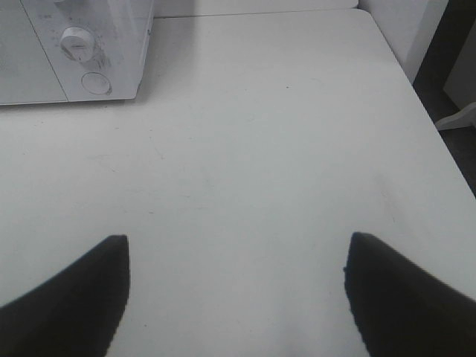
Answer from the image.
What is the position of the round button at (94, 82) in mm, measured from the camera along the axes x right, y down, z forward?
(-187, -107, 489)
